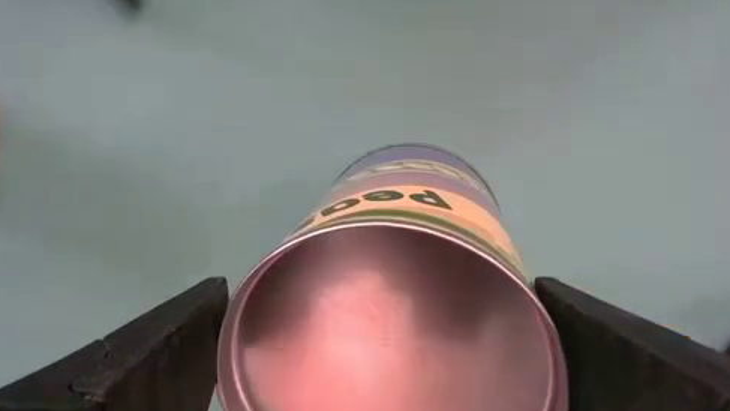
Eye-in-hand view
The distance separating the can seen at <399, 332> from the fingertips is 1.1 cm.
